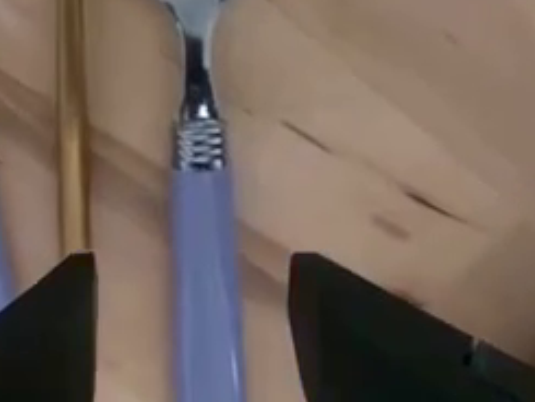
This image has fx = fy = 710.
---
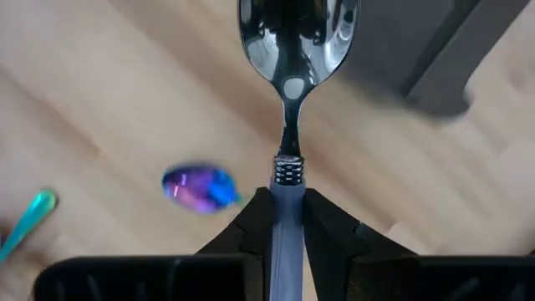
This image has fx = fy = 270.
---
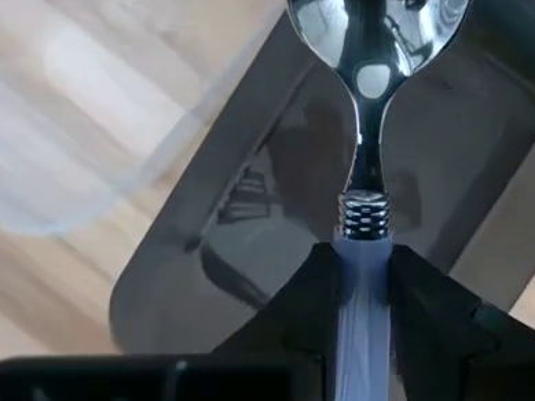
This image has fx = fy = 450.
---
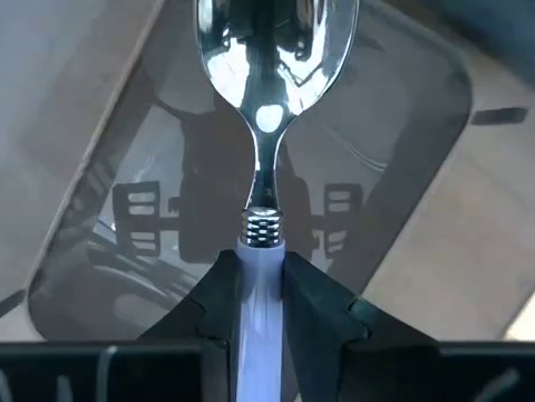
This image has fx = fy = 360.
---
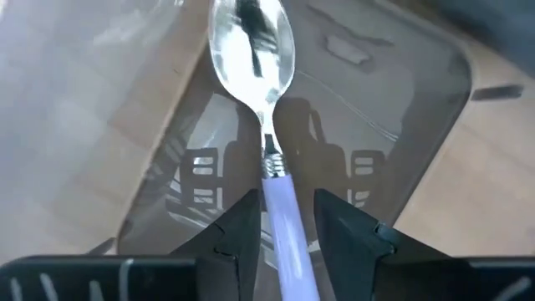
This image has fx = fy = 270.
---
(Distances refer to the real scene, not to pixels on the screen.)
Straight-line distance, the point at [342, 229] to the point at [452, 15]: 5 inches.
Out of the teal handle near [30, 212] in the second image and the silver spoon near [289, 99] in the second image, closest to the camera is the silver spoon.
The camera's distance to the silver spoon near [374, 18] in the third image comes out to 3 inches.
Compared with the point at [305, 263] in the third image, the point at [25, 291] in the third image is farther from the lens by 6 inches.
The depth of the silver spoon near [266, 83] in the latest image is 4 inches.
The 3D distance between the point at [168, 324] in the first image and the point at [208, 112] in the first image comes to 2 inches.
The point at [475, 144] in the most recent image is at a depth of 5 inches.
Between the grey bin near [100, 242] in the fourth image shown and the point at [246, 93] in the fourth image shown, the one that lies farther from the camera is the grey bin near [100, 242] in the fourth image shown.
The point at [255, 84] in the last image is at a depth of 4 inches.
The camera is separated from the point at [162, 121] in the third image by 9 inches.
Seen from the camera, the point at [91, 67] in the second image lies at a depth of 10 inches.
